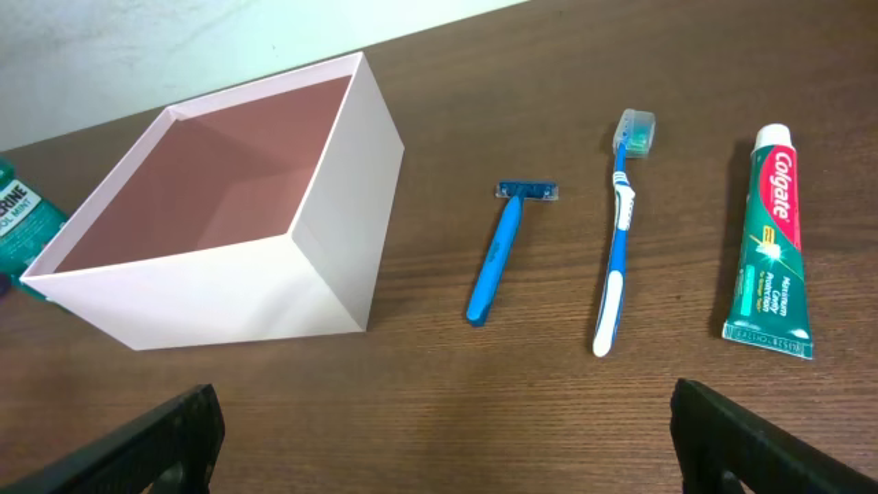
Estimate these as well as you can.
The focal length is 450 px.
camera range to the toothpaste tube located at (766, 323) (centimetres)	20.2
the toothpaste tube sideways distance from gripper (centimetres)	right: 15.1
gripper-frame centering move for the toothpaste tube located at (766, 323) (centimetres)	right: 15.1, then down: 4.5
